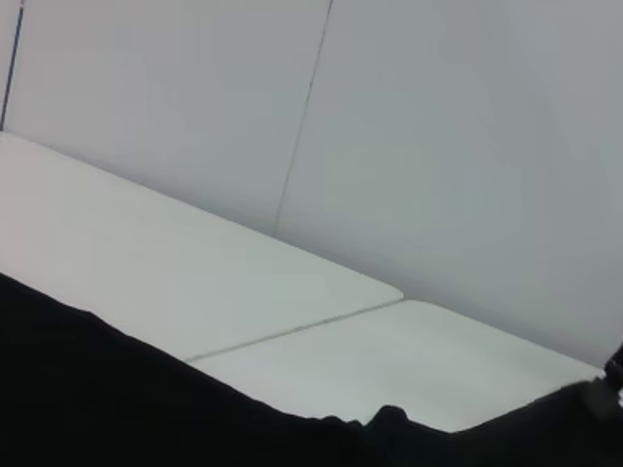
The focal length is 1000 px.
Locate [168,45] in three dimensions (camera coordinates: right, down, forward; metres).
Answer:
(-0.147, -0.194, 1.031)

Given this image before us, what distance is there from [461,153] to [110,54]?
1.306 ft

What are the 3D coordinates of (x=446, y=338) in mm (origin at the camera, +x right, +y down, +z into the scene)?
(112, 87, 826)

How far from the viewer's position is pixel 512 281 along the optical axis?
0.90 meters

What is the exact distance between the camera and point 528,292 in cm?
89.2

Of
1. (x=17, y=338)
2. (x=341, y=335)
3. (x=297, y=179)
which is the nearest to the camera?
(x=17, y=338)

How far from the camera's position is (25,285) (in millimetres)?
680

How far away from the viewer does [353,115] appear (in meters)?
0.95

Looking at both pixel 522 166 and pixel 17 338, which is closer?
pixel 17 338

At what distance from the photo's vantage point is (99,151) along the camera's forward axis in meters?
1.08

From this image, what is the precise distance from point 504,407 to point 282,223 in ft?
1.20

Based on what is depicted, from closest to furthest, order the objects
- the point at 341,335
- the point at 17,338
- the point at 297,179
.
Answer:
1. the point at 17,338
2. the point at 341,335
3. the point at 297,179

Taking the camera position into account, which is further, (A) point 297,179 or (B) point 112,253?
(A) point 297,179

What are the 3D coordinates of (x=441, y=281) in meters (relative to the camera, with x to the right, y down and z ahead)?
(0.121, 0.044, 0.928)

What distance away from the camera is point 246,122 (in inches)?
39.51

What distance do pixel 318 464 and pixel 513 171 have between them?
0.44m

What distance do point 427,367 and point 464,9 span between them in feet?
1.11

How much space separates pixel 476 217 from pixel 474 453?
382 mm

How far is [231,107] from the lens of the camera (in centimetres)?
100.9

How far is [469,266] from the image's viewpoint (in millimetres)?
915

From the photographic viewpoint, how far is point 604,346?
34.02 inches

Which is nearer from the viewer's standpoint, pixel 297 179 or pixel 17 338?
pixel 17 338

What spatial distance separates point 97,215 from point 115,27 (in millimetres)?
251
